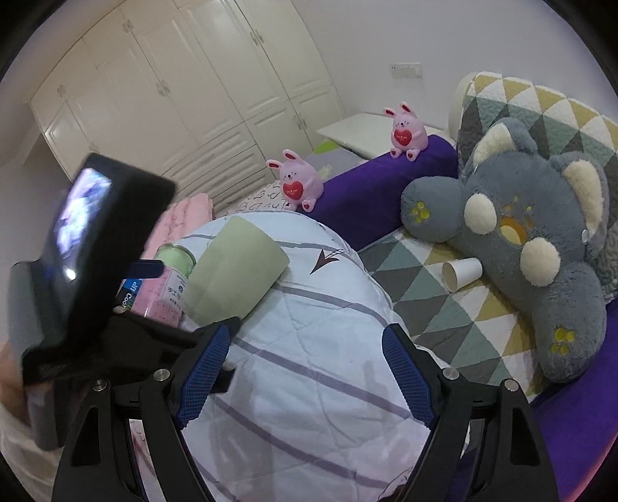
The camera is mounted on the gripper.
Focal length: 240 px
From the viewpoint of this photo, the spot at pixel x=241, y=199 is 1.91 meters away.
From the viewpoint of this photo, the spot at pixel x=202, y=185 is 1.75 meters away.
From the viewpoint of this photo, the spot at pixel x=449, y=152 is 0.55 meters away.
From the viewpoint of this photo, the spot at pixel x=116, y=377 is 0.07 meters away.
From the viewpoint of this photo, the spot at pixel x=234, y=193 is 1.87 meters away.
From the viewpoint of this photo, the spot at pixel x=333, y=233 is 0.31 meters away.
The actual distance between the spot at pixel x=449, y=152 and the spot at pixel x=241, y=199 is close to 1.68 meters.
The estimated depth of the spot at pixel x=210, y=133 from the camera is 1.52 meters.
